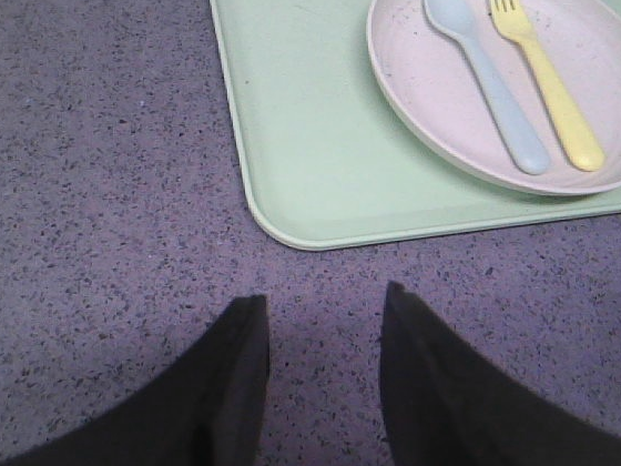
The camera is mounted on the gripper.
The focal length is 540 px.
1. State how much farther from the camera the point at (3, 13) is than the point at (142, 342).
6.9 cm
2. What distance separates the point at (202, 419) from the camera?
7.3 cm
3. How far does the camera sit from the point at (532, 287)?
29.1 cm
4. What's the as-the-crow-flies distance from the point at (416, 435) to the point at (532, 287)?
22.4 cm
